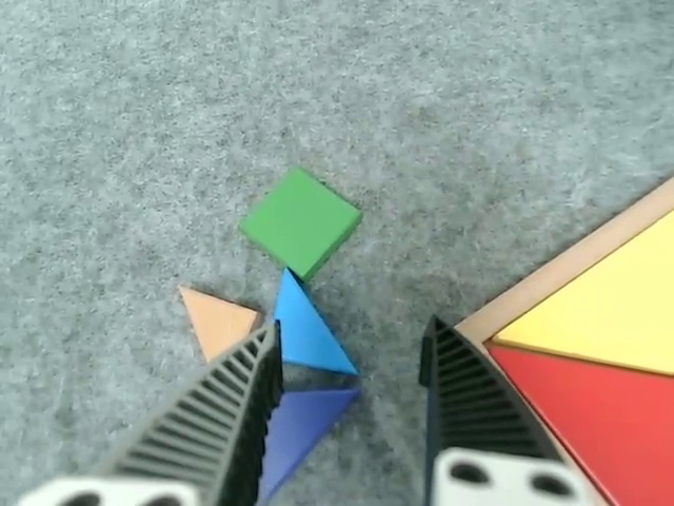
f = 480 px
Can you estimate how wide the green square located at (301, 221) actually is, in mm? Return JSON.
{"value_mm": 33}

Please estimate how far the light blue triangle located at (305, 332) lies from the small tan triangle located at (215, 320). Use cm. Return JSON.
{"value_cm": 3.1}

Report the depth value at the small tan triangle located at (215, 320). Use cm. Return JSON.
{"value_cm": 16.2}

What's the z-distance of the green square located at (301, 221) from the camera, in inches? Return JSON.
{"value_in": 6.7}

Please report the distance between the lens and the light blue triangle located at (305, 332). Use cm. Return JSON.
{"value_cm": 15.8}

